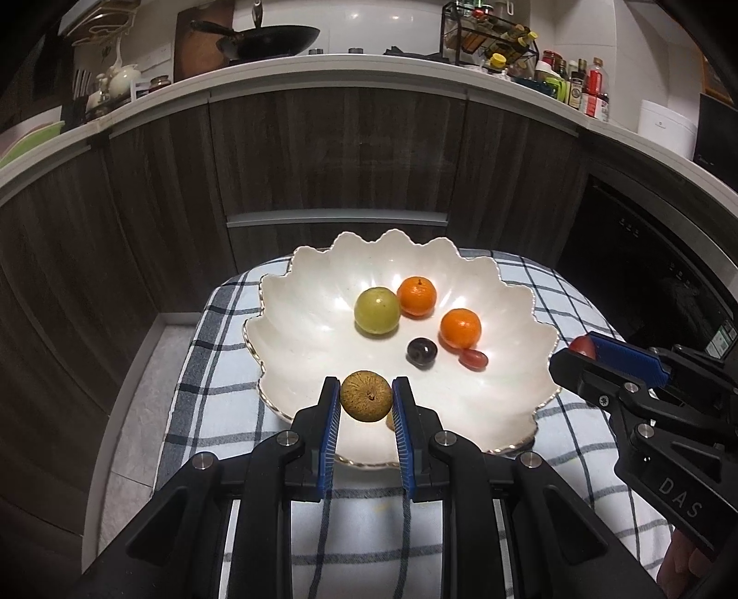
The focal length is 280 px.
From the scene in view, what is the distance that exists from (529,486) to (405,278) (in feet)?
1.014

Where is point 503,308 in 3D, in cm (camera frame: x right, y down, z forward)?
(15.5, -0.6, 29.3)

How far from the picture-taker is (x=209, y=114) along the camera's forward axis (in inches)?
18.14

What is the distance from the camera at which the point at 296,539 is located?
15.3 centimetres

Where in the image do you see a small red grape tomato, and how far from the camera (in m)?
(475, 359), 0.265 m

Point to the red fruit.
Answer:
(583, 347)

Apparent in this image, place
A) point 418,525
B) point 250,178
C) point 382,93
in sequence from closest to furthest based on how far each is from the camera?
point 418,525 → point 382,93 → point 250,178

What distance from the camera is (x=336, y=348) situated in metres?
0.283

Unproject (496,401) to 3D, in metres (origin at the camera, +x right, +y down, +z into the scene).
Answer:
(0.121, 0.081, 0.234)

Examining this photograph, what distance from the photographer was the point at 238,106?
18.16 inches

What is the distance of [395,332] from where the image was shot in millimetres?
304

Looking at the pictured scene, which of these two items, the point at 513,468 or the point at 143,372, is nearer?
the point at 513,468

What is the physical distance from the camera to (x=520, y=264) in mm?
429

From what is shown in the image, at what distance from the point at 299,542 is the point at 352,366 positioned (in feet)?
0.549

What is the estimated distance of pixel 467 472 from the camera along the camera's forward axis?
6.3cm

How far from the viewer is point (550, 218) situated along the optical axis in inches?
27.10

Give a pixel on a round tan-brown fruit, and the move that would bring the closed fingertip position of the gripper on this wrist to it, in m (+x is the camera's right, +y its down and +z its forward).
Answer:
(367,396), offset (0.001, -0.001, -0.020)

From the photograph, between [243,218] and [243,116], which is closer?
[243,116]

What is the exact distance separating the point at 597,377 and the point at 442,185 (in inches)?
25.69

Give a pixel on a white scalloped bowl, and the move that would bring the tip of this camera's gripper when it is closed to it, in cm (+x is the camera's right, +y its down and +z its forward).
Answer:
[294, 331], offset (-6.8, -1.8, 13.9)

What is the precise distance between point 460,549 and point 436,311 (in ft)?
0.993
